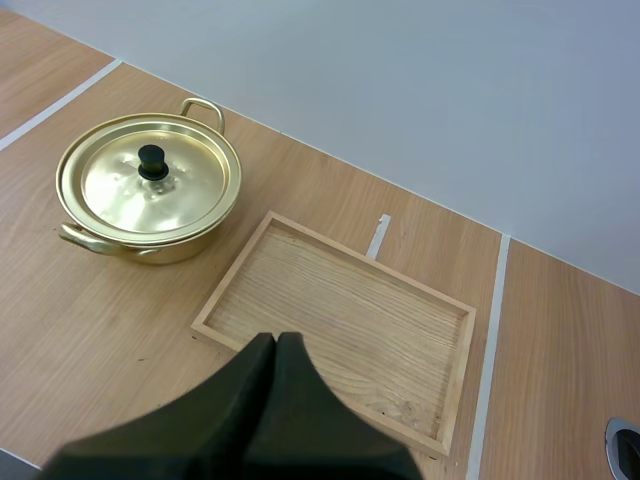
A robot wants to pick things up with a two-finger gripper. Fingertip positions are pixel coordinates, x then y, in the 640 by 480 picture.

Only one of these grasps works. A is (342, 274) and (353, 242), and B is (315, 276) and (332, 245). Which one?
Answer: A

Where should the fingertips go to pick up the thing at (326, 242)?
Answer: [[379, 290], [395, 264]]

